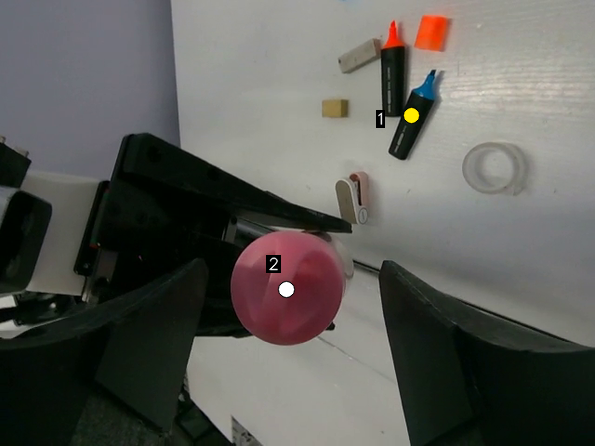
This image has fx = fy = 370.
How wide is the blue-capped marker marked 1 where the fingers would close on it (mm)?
My estimate is 26 mm.
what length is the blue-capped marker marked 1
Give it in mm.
Roughly 98 mm at its longest.
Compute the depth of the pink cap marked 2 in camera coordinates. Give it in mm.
About 130 mm from the camera.
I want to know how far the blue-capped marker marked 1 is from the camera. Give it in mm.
Its depth is about 388 mm.
